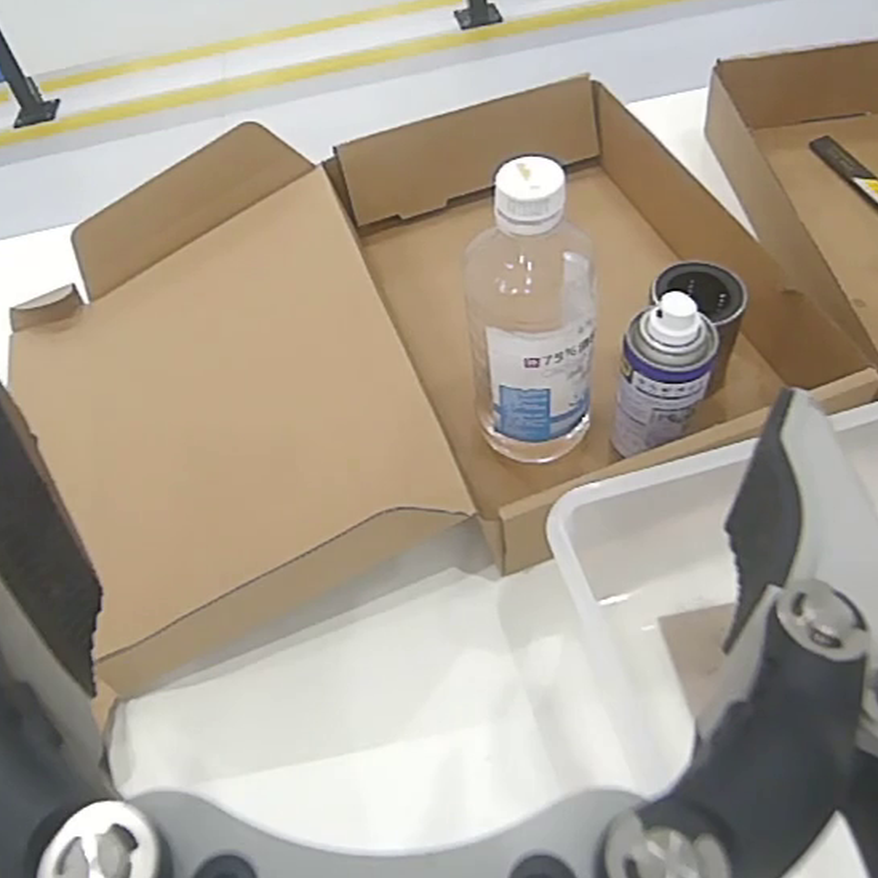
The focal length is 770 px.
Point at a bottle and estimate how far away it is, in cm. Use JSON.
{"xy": [530, 274], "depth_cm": 34.9}
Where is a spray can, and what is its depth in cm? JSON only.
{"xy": [672, 344], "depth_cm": 36.2}
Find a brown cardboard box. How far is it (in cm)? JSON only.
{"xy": [251, 421], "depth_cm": 44.6}
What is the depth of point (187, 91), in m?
2.361
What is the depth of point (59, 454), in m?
0.488
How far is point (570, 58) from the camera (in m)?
2.176
